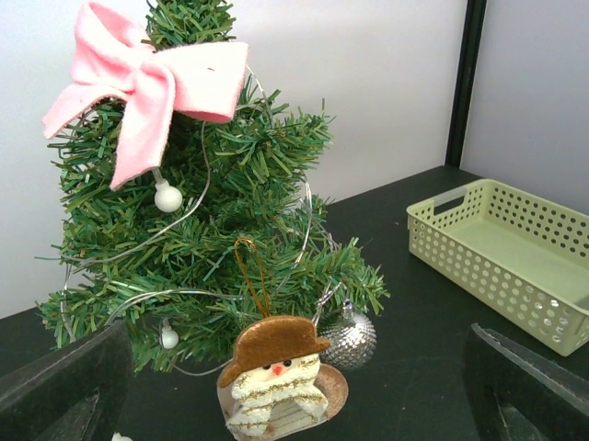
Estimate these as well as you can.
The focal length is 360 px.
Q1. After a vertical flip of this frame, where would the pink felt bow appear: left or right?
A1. left

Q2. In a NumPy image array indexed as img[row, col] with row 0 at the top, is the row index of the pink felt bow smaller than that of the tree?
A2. yes

